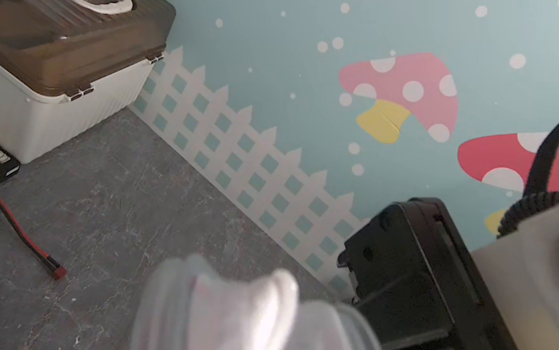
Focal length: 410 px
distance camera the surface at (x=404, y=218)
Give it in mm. 164 mm
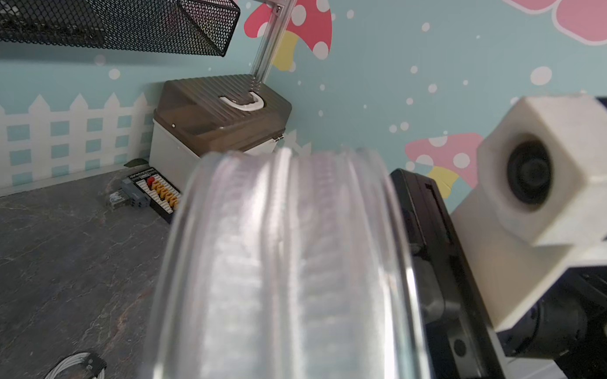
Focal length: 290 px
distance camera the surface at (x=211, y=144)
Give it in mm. 593 mm
